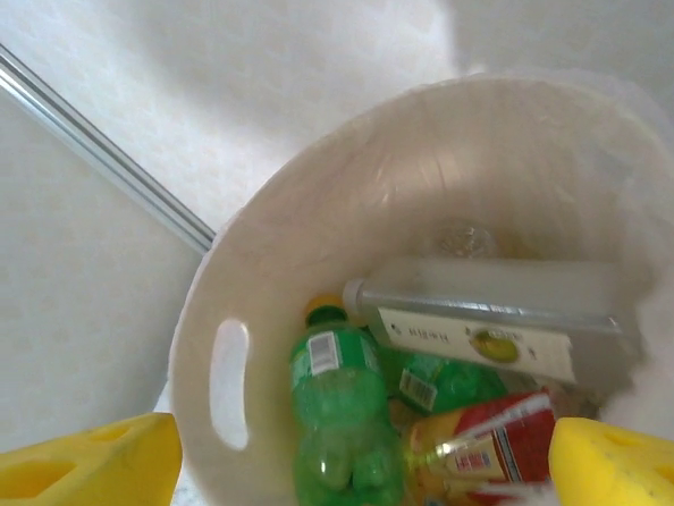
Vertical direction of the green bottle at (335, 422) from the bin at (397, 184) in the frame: down
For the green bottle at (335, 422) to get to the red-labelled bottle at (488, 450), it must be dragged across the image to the right.
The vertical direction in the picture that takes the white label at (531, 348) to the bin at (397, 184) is up.
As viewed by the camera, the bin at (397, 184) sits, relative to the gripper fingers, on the right.
